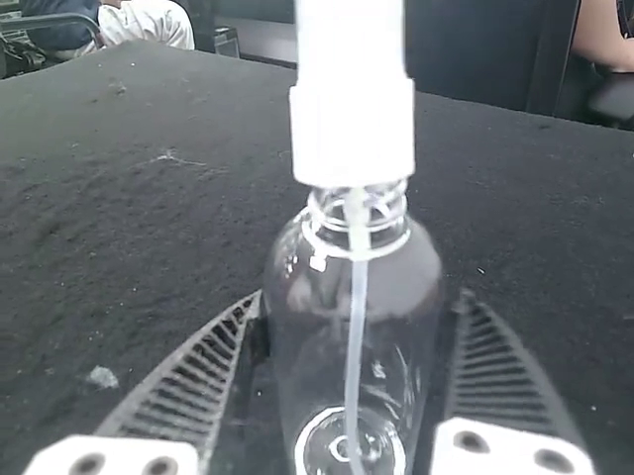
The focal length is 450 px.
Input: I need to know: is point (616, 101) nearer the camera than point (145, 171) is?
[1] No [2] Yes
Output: [1]
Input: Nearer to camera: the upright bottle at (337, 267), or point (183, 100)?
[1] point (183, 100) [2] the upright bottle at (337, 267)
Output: [2]
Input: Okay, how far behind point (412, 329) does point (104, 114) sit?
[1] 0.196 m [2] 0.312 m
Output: [2]
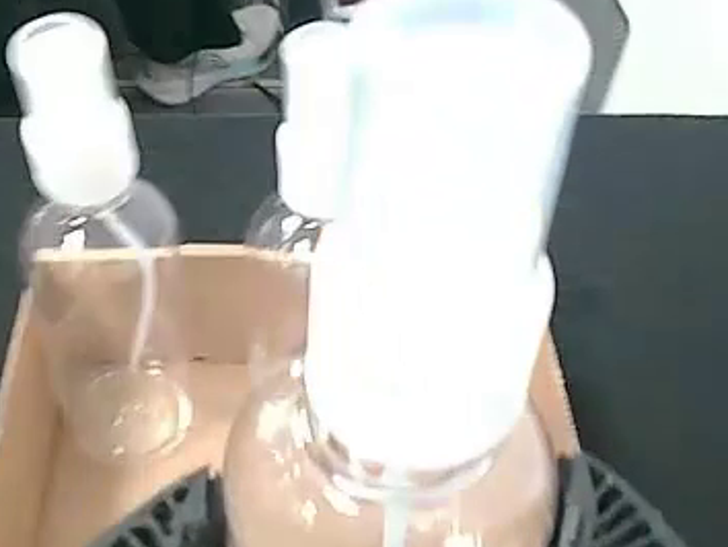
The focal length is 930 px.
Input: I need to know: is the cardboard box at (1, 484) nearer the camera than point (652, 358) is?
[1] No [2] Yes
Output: [2]
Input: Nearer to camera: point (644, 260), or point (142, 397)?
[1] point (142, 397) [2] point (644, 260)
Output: [1]
